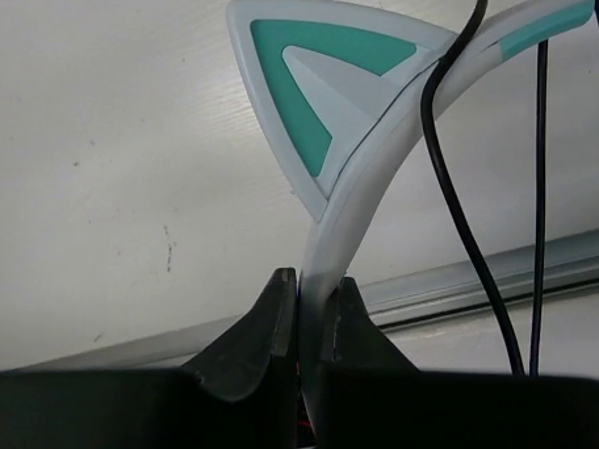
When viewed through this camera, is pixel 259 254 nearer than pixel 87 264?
Yes

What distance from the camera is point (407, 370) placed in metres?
0.03

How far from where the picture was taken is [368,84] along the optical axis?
0.12 m

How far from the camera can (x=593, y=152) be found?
31.8 centimetres

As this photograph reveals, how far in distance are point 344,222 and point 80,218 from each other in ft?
1.26

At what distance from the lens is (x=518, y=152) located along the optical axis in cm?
33.2

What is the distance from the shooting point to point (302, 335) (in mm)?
111

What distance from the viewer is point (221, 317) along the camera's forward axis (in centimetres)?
44.0

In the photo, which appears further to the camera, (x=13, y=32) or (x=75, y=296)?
(x=75, y=296)

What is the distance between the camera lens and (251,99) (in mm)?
120

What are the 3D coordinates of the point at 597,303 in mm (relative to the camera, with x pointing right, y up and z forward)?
(205, -55, 339)

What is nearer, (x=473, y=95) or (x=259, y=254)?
(x=473, y=95)

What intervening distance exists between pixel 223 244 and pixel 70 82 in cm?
17.4

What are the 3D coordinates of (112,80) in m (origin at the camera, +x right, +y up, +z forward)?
(-0.142, 0.110, 0.404)

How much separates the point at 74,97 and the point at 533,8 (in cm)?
38.8

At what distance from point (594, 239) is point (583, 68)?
4.43 inches

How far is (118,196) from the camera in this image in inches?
17.06
